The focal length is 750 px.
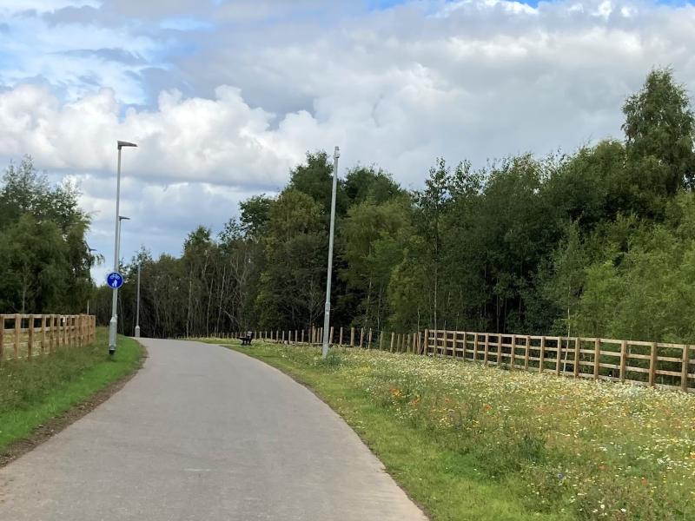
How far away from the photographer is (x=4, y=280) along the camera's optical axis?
4872 centimetres

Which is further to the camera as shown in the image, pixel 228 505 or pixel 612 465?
pixel 612 465

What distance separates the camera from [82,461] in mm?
8828

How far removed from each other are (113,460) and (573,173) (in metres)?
39.7

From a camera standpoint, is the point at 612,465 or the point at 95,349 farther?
the point at 95,349

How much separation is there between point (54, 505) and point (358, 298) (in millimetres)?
68707

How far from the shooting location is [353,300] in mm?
75312

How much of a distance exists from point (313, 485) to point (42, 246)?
4712 cm

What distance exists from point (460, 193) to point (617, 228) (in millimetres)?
9759

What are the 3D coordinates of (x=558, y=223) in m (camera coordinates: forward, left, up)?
(41.91, -11.84, 2.08)

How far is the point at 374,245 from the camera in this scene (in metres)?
65.9

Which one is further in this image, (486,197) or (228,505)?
(486,197)

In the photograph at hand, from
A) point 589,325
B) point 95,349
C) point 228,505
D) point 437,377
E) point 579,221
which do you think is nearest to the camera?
point 228,505

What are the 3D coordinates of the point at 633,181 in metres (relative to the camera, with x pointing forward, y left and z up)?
(46.50, -17.85, 4.90)

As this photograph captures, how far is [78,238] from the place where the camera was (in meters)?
55.6

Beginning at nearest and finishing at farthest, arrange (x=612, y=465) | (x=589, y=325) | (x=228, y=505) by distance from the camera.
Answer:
1. (x=228, y=505)
2. (x=612, y=465)
3. (x=589, y=325)

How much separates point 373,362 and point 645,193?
25386mm

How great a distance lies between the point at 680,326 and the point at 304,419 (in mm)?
17688

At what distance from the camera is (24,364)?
17875mm

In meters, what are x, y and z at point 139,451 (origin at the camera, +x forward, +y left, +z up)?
(9.72, 2.71, -2.49)

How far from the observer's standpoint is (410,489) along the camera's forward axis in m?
8.40

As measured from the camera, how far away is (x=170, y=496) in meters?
7.35

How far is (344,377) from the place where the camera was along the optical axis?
2302 cm
